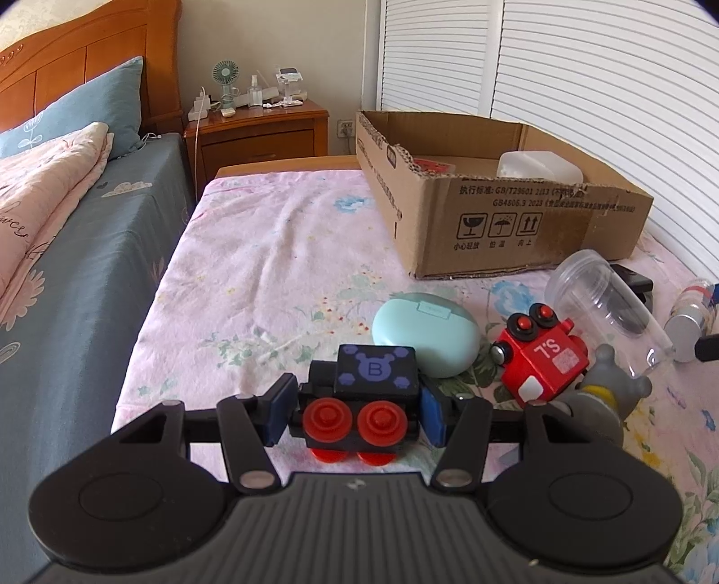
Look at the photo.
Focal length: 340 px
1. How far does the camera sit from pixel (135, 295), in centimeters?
around 44.1 centimeters
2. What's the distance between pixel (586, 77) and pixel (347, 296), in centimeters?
around 65.0 centimeters
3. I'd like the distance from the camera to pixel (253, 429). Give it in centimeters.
around 8.0 centimeters
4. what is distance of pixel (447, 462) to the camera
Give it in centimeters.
around 6.6 centimeters
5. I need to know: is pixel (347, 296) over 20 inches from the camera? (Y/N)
N
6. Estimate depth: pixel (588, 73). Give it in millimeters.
around 408 millimeters
